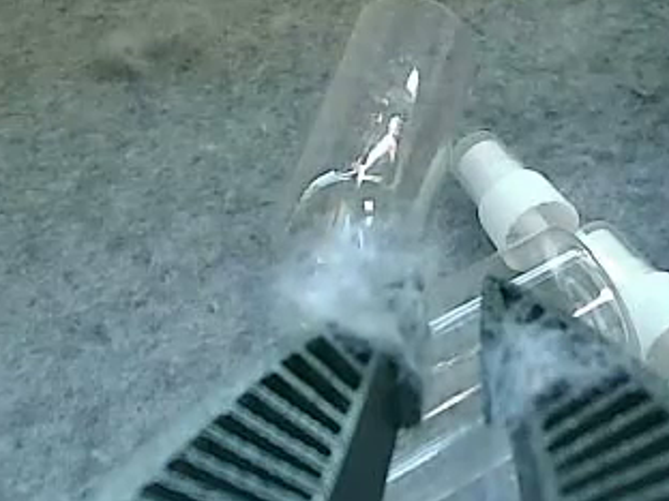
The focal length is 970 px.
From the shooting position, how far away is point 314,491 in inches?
3.88

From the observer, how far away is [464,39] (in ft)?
1.113

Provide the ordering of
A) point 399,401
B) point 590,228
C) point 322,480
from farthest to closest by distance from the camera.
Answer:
point 590,228
point 399,401
point 322,480

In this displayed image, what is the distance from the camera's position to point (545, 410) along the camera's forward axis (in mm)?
104

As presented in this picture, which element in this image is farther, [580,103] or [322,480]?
[580,103]

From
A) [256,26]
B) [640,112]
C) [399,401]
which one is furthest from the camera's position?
[256,26]

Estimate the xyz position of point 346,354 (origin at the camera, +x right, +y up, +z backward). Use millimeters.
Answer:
(2, -12, -119)

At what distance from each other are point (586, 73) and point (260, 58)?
11.9 centimetres

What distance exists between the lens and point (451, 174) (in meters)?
0.283

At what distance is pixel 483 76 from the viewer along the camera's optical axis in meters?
0.324

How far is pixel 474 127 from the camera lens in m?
0.307

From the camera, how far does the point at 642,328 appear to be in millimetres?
223

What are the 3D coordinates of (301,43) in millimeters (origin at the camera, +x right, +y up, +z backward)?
(-13, 76, -357)

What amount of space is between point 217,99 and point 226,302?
9.3cm

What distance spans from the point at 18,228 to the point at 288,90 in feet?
0.317

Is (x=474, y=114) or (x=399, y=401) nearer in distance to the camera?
(x=399, y=401)

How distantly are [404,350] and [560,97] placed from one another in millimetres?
207

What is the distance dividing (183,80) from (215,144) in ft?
0.135

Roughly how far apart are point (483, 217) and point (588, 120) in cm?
6.2

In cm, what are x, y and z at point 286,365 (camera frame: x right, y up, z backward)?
(-0.5, -1.3, -11.6)

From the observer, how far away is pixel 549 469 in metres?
0.097

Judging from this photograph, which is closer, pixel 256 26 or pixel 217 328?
pixel 217 328

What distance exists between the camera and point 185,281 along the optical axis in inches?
11.37
